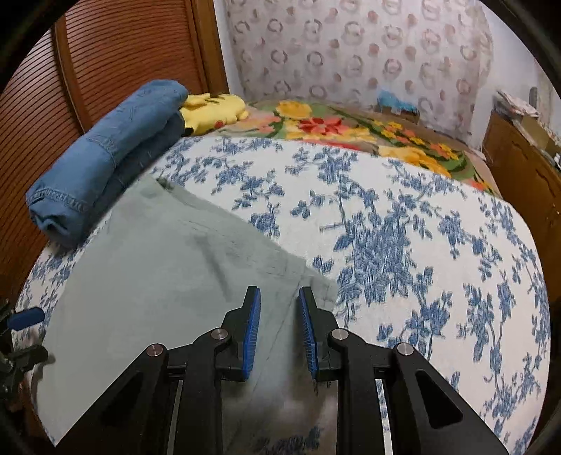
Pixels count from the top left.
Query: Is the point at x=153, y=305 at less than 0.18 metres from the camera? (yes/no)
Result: yes
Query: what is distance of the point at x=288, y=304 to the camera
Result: 0.122 metres
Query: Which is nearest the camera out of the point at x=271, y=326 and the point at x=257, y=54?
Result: the point at x=271, y=326
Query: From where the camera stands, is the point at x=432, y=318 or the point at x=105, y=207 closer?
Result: the point at x=432, y=318
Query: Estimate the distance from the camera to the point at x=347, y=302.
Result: 0.123 metres
